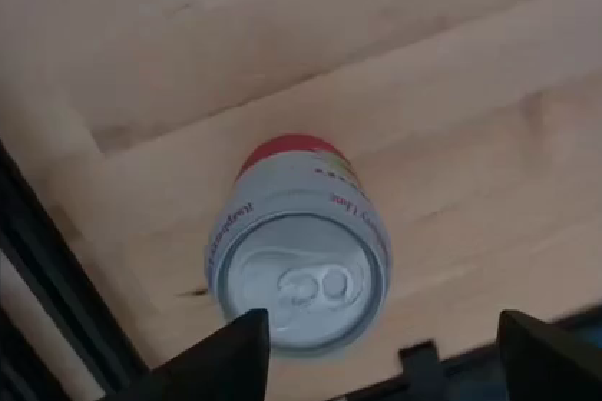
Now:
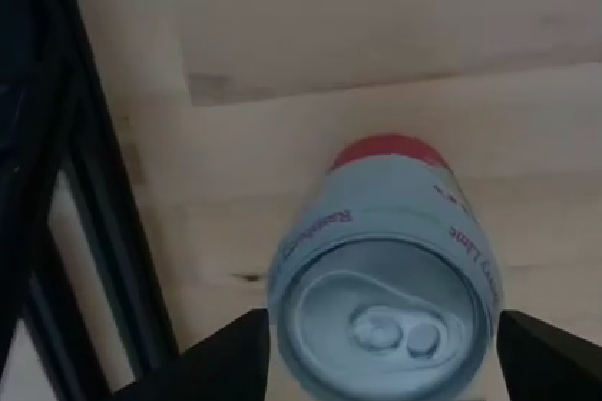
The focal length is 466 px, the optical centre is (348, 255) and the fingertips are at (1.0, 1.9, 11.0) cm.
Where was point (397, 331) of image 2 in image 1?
[313, 283]
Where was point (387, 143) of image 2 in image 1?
[278, 144]
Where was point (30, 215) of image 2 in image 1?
out of view
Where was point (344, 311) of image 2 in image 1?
[270, 280]
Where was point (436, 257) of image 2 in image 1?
[324, 219]
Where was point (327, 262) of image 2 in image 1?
[245, 246]
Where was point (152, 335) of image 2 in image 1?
[122, 366]
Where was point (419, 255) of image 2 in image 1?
[313, 221]
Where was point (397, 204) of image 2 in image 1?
[286, 189]
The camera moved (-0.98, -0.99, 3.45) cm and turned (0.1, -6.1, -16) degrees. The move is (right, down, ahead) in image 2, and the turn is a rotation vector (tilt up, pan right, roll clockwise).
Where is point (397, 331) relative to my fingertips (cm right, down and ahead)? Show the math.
In image 1: (313, 283)
Lens distortion: small
Without the rotation = (313, 283) rotated by (-0.1, 6.1, 16) degrees = (356, 280)
Disparity in y = 280 - 331 = -51 px
Pixels from centre = 280 - 255 = 25 px
Depth = (focal length × move down - pixels from centre × move ahead) / disparity = (466 × (-0.99) - 25 × 3.45) / (-51) = (-461.34 - 86.25) / (-51) = -547.59 / (-51) = 10.7 cm
Right of the camera = (x - centre x) × depth / focal length = (397 - 348) × 10.7 / 466 = 1.1 cm
Down from the camera = (y - centre y) × depth / focal length = (331 - 255) × 10.7 / 466 = 1.7 cm
From the fingertips = (right, down, depth) - fingertips = (1.1, 1.7, 10.7) - (1.0, 1.9, 11.0) = (0.1, -0.2, -0.3) cm
Would the fingertips close on that exact spot? yes
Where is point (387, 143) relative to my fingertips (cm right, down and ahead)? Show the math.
In image 1: (278, 144)
Lens distortion: small
Without the rotation = (278, 144) rotated by (-0.1, 6.1, 16) degrees = (360, 138)
Disparity in x = 360 - 387 = -27 px
Pixels from centre = 360 - 348 = 12 px
Depth = (focal length × move right - pixels from centre × move ahead) / disparity = (466 × (-0.98) - 12 × 3.45) / (-27) = (-456.68 - 41.4) / (-27) = -498.08 / (-27) = 18.4 cm
Right of the camera = (x - centre x) × depth / focal length = (387 - 348) × 18.4 / 466 = 1.5 cm
Down from the camera = (y - centre y) × depth / focal length = (143 - 255) × 18.4 / 466 = -4.4 cm
From the fingertips = (right, down, depth) - fingertips = (1.5, -4.4, 18.4) - (1.0, 1.9, 11.0) = (0.5, -6.3, 7.4) cm
Would the fingertips close on that exact spot? no
